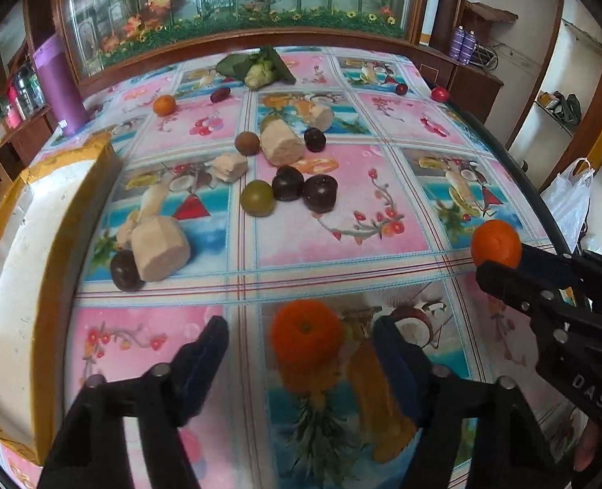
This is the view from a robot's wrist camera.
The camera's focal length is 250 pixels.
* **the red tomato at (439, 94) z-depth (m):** 0.33
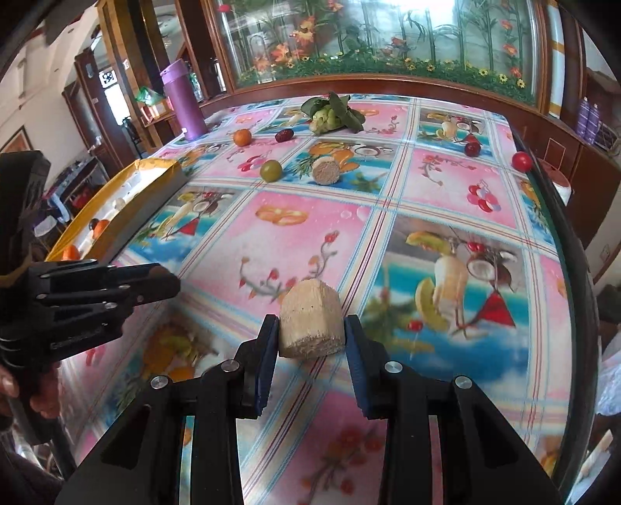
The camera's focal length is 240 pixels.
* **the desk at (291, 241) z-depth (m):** 0.19
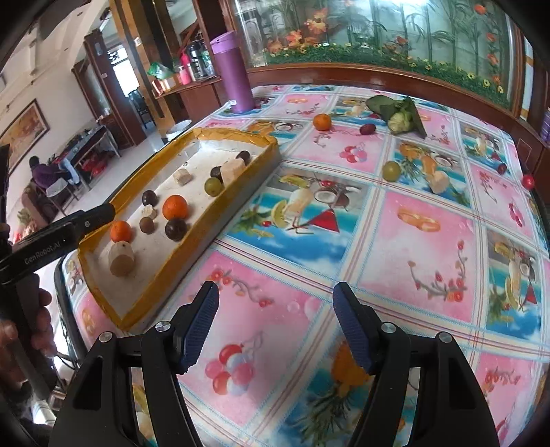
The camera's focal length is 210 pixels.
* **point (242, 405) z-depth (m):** 0.12
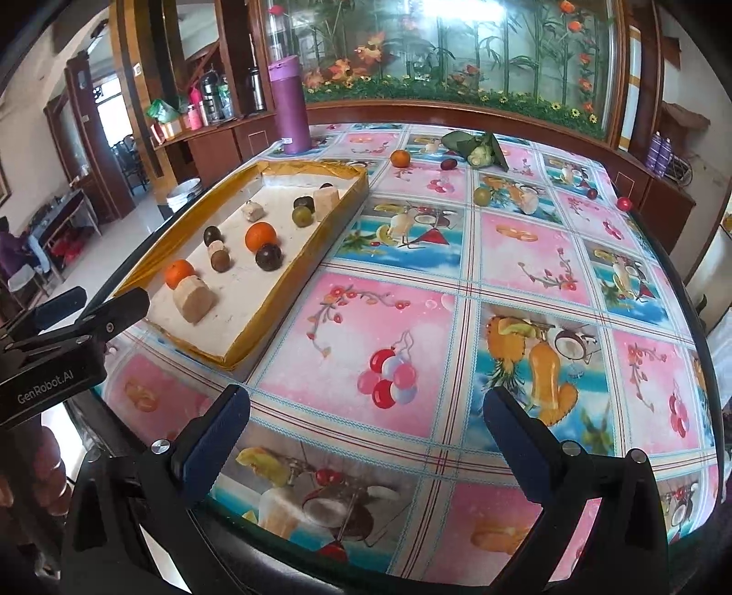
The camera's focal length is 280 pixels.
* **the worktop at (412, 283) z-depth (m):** 0.24
